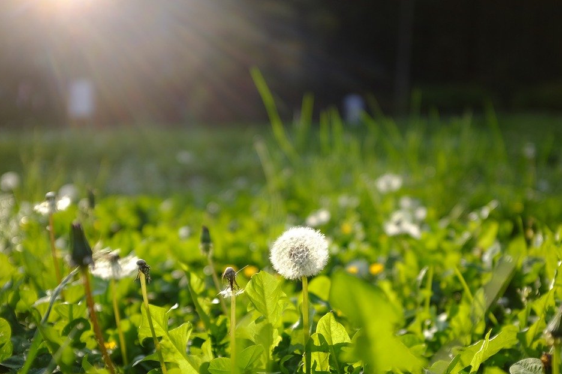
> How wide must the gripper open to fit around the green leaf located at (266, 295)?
My estimate is 2.3 centimetres.
